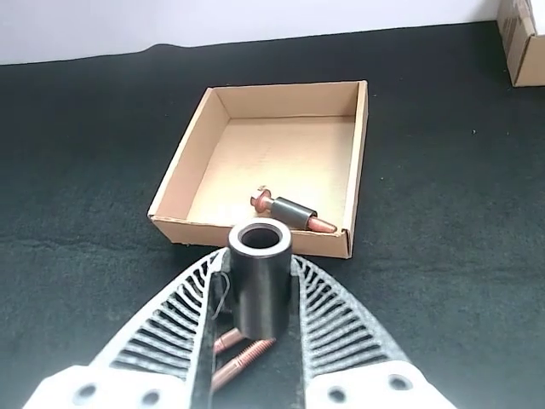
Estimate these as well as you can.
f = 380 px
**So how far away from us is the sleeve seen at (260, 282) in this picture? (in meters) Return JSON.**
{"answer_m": 0.11}

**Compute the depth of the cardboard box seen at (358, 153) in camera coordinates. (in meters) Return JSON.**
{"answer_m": 0.29}

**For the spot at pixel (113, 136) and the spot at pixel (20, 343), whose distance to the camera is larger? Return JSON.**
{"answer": "spot at pixel (113, 136)"}

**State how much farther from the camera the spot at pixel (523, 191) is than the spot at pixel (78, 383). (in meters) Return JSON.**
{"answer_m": 0.21}

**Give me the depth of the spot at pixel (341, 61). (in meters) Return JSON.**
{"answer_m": 0.43}

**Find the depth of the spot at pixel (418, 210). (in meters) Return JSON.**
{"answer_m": 0.30}

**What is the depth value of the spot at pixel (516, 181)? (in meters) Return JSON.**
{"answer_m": 0.29}

